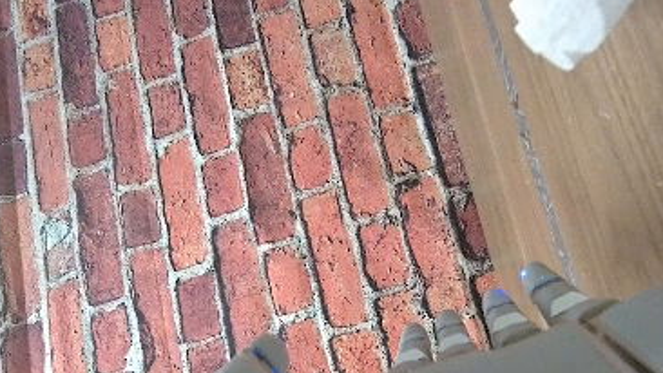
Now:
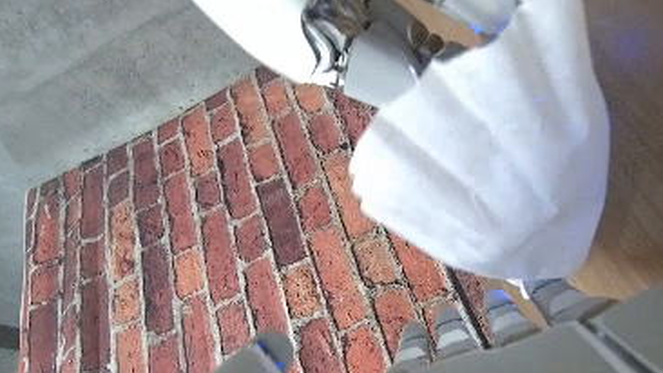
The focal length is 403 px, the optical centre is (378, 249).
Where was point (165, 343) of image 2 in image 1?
[87, 118]
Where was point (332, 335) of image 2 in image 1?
[277, 132]
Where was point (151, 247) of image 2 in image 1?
[67, 4]
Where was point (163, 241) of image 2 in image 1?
[83, 0]
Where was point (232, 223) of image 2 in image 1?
out of view
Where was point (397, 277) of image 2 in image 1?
[356, 79]
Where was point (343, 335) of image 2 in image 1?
[289, 133]
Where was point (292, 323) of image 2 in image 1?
[234, 113]
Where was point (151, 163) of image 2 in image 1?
out of view
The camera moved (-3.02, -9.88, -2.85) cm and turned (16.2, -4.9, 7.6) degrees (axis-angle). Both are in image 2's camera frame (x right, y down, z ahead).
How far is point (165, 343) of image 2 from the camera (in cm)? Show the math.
In image 1: (87, 118)
Lens distortion: small, but non-square pixels can throw off triangulation
Depth by eye ~ 74.6 cm
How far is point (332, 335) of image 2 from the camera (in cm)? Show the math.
In image 1: (277, 132)
Lens distortion: small, but non-square pixels can throw off triangulation
Depth by eye ~ 67.1 cm
